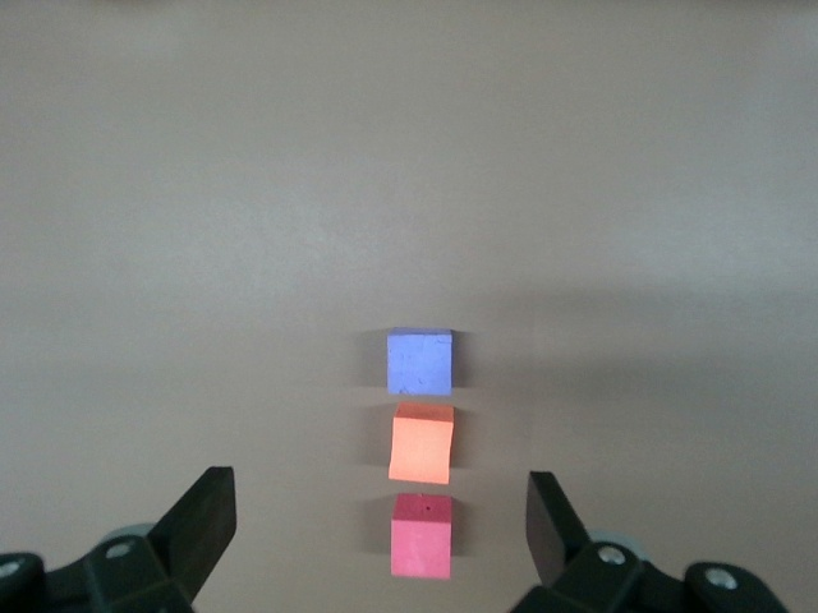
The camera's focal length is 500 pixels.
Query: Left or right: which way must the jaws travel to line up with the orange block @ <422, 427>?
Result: right
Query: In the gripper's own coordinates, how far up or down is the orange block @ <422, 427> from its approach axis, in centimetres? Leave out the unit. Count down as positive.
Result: 7.9
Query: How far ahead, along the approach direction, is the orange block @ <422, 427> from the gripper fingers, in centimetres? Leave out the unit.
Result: 31.7
